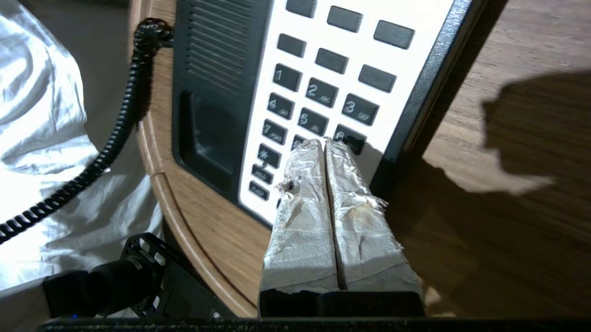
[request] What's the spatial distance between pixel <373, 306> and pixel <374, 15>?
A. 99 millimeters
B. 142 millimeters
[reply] A
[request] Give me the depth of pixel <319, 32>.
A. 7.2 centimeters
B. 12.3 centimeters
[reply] B
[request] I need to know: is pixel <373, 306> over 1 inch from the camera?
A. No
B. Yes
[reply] B
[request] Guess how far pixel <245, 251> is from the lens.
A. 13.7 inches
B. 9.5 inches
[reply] B
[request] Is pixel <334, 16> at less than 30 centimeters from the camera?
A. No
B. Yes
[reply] B
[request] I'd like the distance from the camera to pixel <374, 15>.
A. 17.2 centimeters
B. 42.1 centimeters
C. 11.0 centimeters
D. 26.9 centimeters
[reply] C
